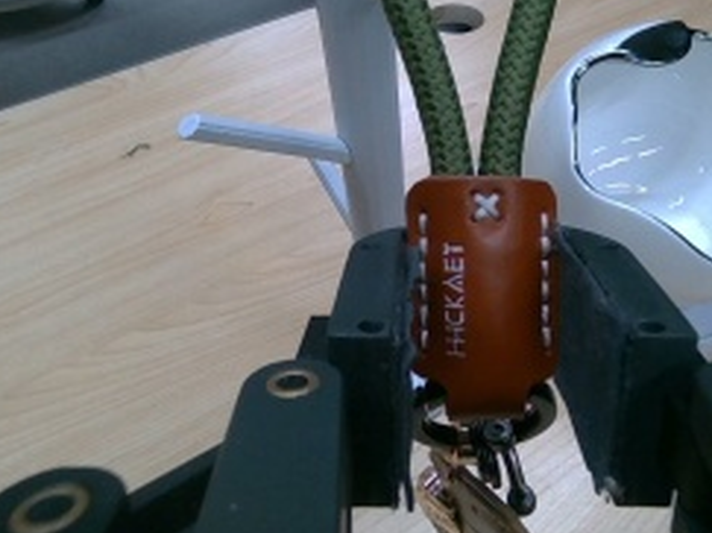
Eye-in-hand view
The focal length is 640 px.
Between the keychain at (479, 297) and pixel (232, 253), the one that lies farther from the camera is pixel (232, 253).
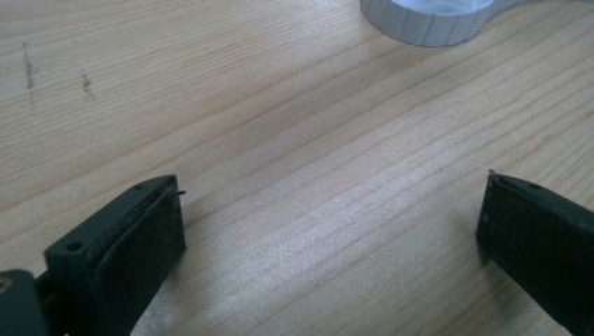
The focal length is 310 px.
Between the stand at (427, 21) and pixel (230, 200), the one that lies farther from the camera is the stand at (427, 21).
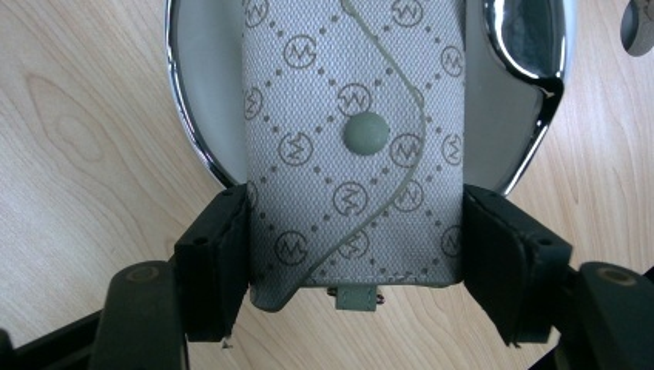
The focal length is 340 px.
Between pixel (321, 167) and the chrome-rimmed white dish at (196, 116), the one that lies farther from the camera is the chrome-rimmed white dish at (196, 116).
